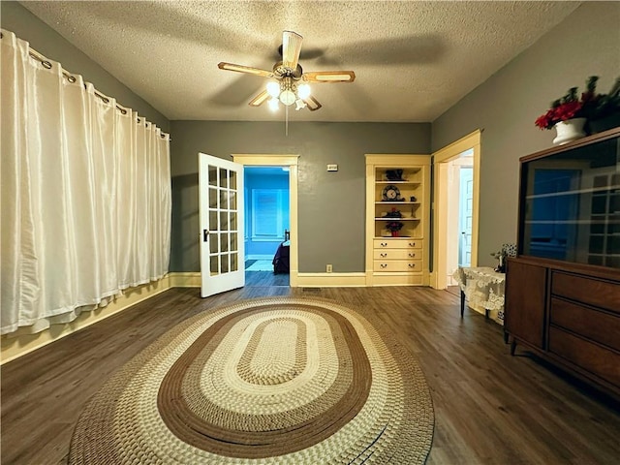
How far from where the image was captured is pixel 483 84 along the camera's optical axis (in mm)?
2592

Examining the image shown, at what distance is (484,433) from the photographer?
43.5 inches

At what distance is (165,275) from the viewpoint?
3.41m

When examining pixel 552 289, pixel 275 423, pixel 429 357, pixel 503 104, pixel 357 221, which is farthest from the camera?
pixel 357 221

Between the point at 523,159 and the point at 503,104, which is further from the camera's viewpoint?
the point at 503,104

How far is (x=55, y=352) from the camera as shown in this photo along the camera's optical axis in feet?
5.91

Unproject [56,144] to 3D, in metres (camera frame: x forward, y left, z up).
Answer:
(1.83, 1.94, 0.67)

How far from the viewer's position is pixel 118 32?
1962 millimetres

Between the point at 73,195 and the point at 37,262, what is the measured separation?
597 millimetres

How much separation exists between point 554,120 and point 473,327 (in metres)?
1.77

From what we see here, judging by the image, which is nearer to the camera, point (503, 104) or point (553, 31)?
point (553, 31)

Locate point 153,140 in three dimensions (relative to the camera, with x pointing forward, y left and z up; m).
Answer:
(3.08, 2.02, 1.18)

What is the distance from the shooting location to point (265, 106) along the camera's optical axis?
3.19 meters

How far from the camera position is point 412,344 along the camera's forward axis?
1.93 meters

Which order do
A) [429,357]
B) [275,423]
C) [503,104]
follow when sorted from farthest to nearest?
[503,104]
[429,357]
[275,423]

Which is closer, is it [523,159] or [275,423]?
[275,423]

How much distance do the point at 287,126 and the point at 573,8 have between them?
2.99 meters

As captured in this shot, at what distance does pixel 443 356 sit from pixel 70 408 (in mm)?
2305

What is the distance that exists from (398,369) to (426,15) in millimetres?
2520

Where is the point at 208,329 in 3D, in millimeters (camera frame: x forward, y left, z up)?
(2164, 917, -882)

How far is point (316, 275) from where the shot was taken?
3811 mm

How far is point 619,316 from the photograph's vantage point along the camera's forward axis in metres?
1.16

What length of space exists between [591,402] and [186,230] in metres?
4.34
